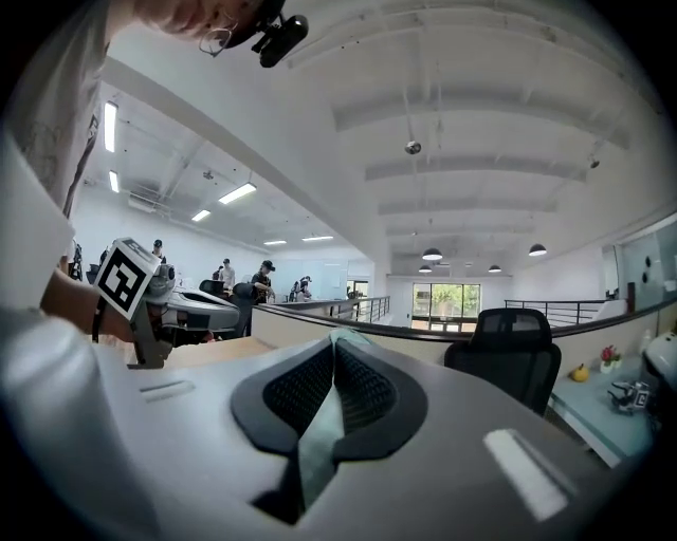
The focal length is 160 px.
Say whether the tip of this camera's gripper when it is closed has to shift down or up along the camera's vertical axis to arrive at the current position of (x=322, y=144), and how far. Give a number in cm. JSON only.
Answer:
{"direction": "up", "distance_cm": 164.6}

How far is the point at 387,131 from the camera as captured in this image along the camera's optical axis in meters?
2.140

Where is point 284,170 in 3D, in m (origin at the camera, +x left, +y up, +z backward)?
(0.492, 0.863, -1.321)

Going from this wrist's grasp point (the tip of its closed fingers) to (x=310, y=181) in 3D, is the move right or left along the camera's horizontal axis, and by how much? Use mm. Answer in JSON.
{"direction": "left", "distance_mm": 299}

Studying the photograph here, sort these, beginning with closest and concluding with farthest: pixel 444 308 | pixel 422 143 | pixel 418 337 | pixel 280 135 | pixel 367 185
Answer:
pixel 418 337 → pixel 280 135 → pixel 422 143 → pixel 367 185 → pixel 444 308

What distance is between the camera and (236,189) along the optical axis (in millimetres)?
2553

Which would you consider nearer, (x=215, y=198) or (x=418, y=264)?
(x=215, y=198)

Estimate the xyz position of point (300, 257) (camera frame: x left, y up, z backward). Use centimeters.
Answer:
(146.2, 26.4, -633.1)

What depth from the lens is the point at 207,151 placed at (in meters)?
2.314

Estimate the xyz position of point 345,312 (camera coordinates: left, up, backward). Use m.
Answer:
(-0.153, -0.929, -2.991)

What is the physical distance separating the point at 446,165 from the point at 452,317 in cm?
558.7

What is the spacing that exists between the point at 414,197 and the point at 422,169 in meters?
1.074

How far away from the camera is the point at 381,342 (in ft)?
2.411

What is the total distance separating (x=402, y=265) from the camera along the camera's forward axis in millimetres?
6369

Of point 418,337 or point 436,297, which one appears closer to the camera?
point 418,337

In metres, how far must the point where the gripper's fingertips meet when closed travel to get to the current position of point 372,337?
0.750

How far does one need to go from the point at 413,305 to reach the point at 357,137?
597.3 cm

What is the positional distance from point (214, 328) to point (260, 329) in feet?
3.702

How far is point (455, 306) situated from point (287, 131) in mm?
7387

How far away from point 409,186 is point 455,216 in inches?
76.73

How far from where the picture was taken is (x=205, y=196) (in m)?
3.875

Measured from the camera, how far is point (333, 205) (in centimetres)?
224.3

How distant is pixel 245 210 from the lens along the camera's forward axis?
496.5 cm

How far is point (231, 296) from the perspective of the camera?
179.5cm

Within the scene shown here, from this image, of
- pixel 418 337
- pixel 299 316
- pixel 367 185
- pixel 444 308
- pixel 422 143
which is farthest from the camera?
pixel 444 308

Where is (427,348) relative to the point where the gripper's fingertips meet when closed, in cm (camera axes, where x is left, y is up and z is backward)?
(-42.5, -33.8, -52.7)

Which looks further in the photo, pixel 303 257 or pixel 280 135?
pixel 303 257
